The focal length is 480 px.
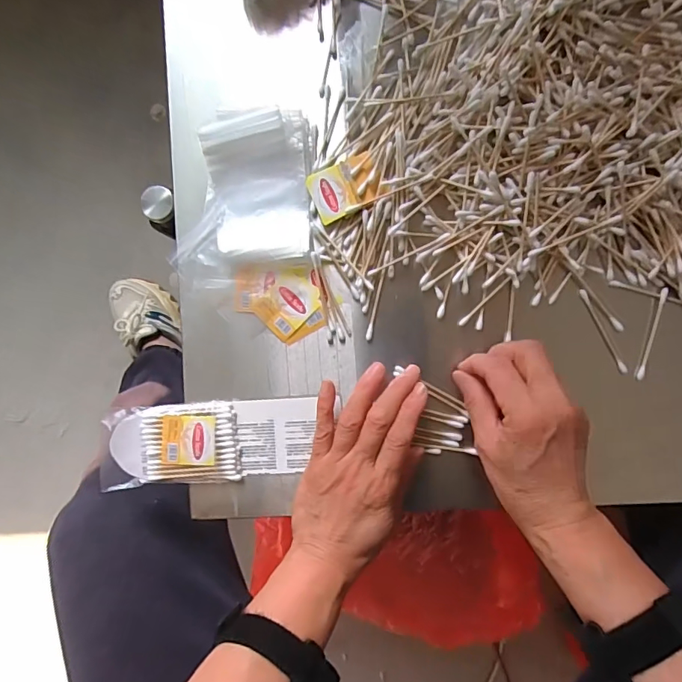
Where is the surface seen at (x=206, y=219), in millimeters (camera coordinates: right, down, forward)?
(-112, -101, 402)

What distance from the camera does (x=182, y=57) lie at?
15.99 inches

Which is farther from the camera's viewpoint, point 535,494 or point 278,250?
point 278,250

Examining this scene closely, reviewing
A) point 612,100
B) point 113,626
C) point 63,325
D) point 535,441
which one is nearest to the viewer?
point 535,441

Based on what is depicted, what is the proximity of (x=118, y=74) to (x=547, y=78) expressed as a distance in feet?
3.126

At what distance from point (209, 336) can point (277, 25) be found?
0.908ft

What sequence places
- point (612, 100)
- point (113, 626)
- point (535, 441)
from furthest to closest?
1. point (113, 626)
2. point (612, 100)
3. point (535, 441)

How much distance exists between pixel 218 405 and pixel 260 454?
52 millimetres

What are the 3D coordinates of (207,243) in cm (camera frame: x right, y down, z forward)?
(-11.1, -8.1, 40.0)

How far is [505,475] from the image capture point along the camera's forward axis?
0.312 metres

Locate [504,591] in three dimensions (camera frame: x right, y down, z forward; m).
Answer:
(0.187, 0.286, 0.551)

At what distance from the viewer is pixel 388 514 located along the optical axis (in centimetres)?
35.0

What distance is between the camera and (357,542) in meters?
0.349

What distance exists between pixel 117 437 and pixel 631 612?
37.2 centimetres

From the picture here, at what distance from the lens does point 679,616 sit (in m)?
0.377

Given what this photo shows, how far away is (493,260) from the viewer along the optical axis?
367 mm

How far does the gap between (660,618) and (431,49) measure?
483 millimetres

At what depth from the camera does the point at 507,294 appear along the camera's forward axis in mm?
379

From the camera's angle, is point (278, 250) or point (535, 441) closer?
point (535, 441)

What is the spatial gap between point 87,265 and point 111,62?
0.436 metres

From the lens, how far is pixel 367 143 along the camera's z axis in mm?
386

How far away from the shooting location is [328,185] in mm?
383

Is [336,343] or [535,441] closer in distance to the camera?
[535,441]
